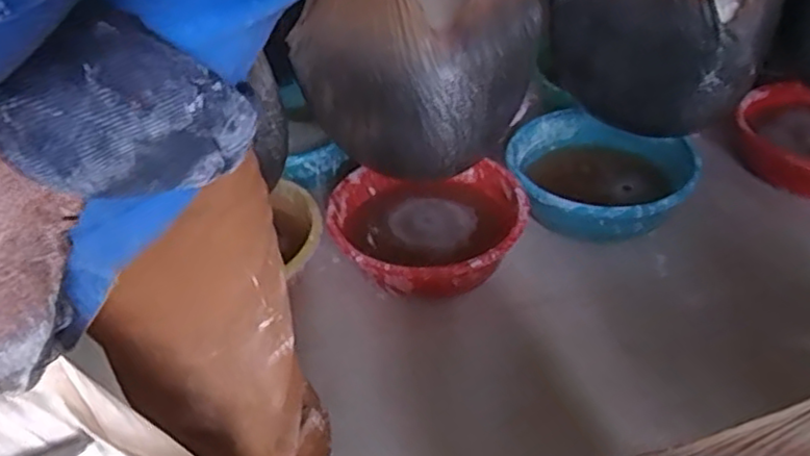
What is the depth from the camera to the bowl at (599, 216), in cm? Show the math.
Edge pixels: (507, 144), (690, 193)
True size across the line of sight ~ 42.7 cm
Apparent size = sqrt((690 - 507)**2 + (193 - 144)**2) = 189 px
Focal length ~ 690 px
Depth = focal length * true size / apparent size = 690 * 42.7 / 189 = 155.9 cm
